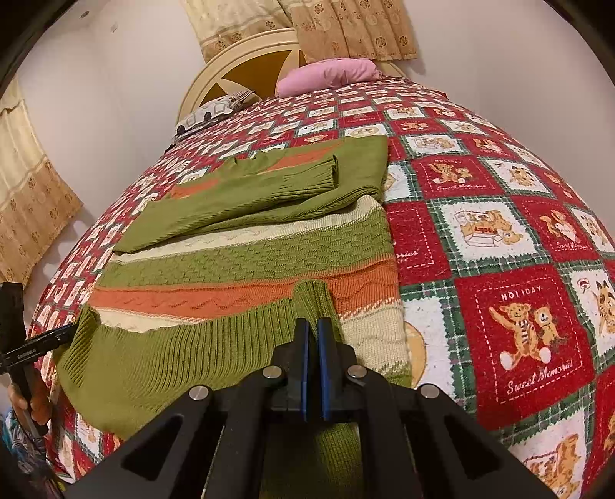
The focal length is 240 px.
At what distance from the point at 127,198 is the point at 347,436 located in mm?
1009

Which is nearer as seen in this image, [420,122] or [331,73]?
[420,122]

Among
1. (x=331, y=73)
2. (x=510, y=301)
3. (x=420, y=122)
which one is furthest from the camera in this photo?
(x=331, y=73)

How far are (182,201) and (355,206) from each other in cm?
27.9

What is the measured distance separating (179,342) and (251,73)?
5.885 ft

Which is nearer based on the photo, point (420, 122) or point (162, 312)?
point (162, 312)

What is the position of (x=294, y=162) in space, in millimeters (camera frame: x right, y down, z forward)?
(-22, -140, 303)

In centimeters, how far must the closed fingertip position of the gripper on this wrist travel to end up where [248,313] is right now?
4.1

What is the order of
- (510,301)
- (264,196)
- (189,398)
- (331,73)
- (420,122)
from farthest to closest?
1. (331,73)
2. (420,122)
3. (264,196)
4. (510,301)
5. (189,398)

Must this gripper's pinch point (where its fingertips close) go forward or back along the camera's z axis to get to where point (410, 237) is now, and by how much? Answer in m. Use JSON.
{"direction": "forward", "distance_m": 0.027}

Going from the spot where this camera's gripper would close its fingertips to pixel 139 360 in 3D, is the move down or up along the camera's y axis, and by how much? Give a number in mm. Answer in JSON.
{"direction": "down", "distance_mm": 35}

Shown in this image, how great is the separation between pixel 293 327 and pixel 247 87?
5.949ft

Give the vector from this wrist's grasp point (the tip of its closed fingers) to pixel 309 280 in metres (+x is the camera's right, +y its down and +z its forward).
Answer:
(-0.002, -0.028, 0.008)

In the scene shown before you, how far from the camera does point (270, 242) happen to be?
19.0cm

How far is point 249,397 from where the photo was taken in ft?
0.217

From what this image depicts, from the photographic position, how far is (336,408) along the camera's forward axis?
64 mm

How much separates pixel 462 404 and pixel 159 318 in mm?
215

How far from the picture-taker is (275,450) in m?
0.078

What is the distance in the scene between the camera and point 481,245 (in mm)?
133

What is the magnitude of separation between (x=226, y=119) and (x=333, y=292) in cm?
145.3

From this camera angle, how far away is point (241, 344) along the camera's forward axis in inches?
4.92

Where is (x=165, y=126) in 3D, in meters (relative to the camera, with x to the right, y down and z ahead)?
(-1.271, -1.218, 1.541)

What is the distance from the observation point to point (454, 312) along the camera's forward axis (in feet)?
0.359

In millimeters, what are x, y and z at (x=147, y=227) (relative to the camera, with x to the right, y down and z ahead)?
(-255, -60, 305)

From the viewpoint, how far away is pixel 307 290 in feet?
0.436

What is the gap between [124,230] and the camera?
1.394 ft

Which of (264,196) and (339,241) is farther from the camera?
(264,196)
